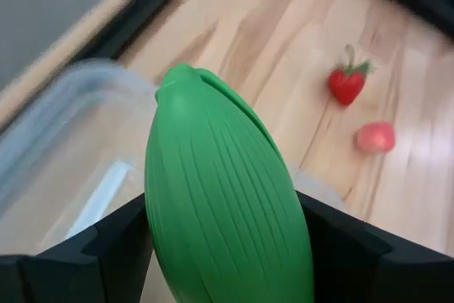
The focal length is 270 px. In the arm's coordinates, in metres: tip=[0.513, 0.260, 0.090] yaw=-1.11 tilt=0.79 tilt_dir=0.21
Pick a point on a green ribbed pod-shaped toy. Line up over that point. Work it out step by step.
Green ribbed pod-shaped toy: at (226, 215)
Going straight down, the gripper lands at: (217, 202)
Gap right in the image ≈ -0.011 m, ignoring height (the point only appears right of the landing spot because of the viewpoint)
Gap up in the image ≈ -0.013 m
Image right, in the arm's axes = (cos(yaw), sin(yaw)) = (cos(-1.11), sin(-1.11)) = (0.445, -0.896)
Image up, in the arm's axes = (-sin(yaw), cos(yaw)) = (0.896, 0.445)
Move = gap right · image right + gap up · image up = -0.011 · (0.445, -0.896) + (-0.013) · (0.896, 0.445) = (-0.017, 0.004) m
Target = tip + move = (0.513, 0.260) + (-0.017, 0.004) = (0.496, 0.264) m
Distance to move = √((-0.017)² + 0.004²) = 0.017 m
Lined up before moving (within 0.02 m)? 0.017 < 0.02, so yes
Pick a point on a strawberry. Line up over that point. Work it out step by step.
Strawberry: at (347, 76)
Going straight down, the gripper lands at: (217, 202)
Gap right in the image ≈ 0.147 m
Gap up in the image ≈ 0.136 m
Image right, in the arm's axes = (cos(yaw), sin(yaw)) = (cos(-1.11), sin(-1.11)) = (0.445, -0.896)
Image up, in the arm's axes = (-sin(yaw), cos(yaw)) = (0.896, 0.445)
Move = gap right · image right + gap up · image up = 0.147 · (0.445, -0.896) + 0.136 · (0.896, 0.445) = (0.187, -0.071) m
Target = tip + move = (0.513, 0.260) + (0.187, -0.071) = (0.700, 0.189) m
Distance to move = √(0.187² + (-0.071)²) = 0.200 m
Lined up before moving (within 0.02 m)? 0.200 ≥ 0.02, so no
